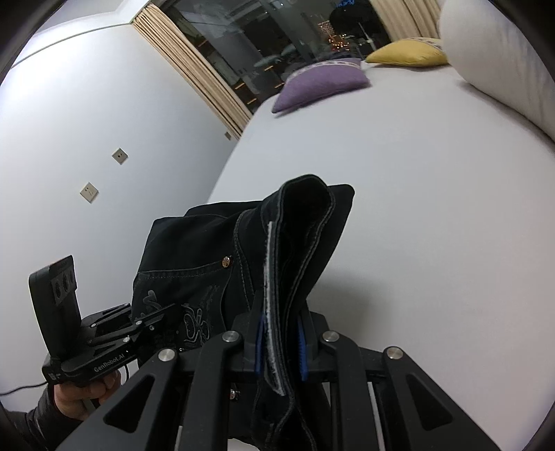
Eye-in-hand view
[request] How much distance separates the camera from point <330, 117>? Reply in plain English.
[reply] 0.503 meters.
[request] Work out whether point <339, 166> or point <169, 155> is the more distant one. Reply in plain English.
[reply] Point <169, 155>, it's more distant.
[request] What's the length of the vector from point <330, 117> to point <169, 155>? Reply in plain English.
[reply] I'd say 1.449 meters.
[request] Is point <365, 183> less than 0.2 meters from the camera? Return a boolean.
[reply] false
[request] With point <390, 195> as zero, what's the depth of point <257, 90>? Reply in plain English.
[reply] Close to 2.224 meters.
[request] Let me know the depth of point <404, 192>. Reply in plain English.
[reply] Point <404, 192> sits about 0.240 meters away.
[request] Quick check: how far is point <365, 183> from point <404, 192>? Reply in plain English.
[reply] Just about 0.065 meters.
